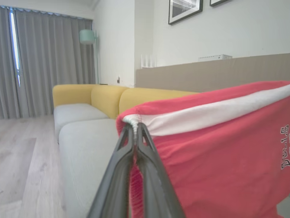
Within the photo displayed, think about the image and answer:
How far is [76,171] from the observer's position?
25.36 inches

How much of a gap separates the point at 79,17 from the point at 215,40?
9.933 ft

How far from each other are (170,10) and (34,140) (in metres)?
2.216

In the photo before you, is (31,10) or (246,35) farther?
(31,10)

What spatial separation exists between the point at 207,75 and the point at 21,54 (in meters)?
3.325

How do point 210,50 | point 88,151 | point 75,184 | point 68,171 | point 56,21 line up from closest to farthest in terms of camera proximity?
point 75,184, point 68,171, point 88,151, point 210,50, point 56,21

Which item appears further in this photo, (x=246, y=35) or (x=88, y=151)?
(x=246, y=35)

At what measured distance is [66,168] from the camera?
719 millimetres

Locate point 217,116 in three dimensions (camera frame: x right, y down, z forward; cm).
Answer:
(6.9, 0.7, 14.5)

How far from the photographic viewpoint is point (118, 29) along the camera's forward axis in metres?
2.184

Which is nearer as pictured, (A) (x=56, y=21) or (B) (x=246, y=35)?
(B) (x=246, y=35)

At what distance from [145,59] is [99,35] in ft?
5.245

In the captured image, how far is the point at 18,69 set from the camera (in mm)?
2658

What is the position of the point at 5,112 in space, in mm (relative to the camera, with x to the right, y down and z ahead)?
(-2709, 61, 2596)

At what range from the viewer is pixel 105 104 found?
1.919 m

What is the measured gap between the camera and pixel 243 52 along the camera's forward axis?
110.1 centimetres

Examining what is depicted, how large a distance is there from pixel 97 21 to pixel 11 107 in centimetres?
244.5

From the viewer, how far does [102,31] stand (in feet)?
9.065

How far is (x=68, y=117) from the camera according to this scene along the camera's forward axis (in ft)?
5.056

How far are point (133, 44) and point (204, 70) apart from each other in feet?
3.520

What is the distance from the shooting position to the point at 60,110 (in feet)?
6.278

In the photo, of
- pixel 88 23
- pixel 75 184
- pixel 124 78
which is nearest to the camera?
pixel 75 184

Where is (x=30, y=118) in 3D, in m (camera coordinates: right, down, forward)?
(-2.260, 0.178, 2.707)
